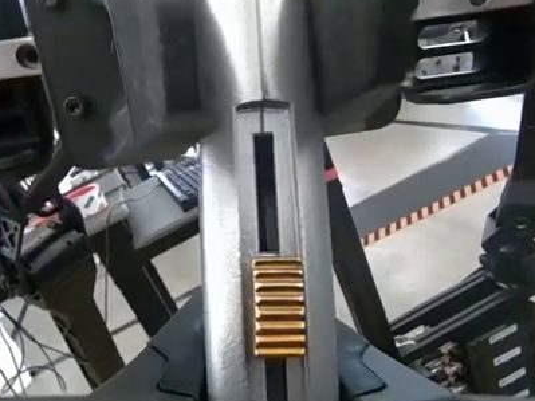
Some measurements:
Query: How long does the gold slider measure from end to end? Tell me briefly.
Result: Best guess, 14 mm.
